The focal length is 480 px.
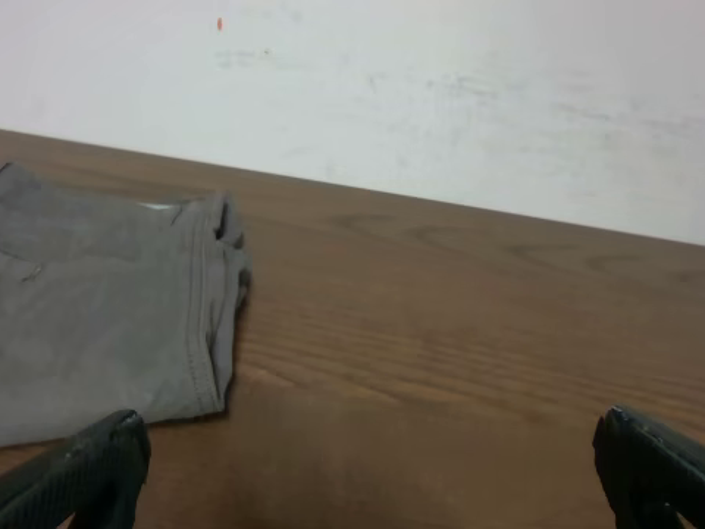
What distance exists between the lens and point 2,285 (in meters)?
0.33

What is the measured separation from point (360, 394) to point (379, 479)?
2.53 inches

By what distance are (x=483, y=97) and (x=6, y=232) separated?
1.580 ft

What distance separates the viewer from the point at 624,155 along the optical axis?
0.56 m

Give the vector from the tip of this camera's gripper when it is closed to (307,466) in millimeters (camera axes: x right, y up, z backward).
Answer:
(-29, -81, -178)

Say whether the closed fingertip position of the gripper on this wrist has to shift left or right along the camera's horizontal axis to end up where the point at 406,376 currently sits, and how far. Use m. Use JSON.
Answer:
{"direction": "right", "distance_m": 0.036}

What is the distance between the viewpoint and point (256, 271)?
0.43 metres

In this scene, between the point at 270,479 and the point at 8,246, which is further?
the point at 8,246

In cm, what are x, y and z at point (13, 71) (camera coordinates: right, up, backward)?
(-40.9, 23.4, -59.1)

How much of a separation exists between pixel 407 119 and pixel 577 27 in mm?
204

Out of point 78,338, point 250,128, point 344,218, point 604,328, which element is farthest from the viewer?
point 250,128

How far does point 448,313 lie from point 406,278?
59 millimetres

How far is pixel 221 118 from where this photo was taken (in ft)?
1.94

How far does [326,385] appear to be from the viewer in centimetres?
32.7

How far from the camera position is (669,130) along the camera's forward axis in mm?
535

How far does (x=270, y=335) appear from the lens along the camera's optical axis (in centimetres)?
36.1

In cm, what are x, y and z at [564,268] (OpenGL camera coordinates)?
(23.2, -0.4, -51.0)

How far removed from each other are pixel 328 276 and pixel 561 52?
0.35 m

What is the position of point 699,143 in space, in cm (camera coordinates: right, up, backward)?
(40.9, 14.3, -53.9)

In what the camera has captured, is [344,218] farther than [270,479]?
Yes

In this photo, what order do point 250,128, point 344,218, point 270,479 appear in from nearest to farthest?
1. point 270,479
2. point 344,218
3. point 250,128

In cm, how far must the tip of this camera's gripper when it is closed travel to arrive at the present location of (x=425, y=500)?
19.8

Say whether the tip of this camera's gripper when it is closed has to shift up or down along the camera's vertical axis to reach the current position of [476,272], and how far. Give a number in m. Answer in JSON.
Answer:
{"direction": "up", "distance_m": 0.026}

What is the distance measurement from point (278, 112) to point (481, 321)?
34.9 centimetres

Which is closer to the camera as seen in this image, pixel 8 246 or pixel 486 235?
pixel 8 246

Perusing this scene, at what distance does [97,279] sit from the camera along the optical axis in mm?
335

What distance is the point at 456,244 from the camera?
524 millimetres
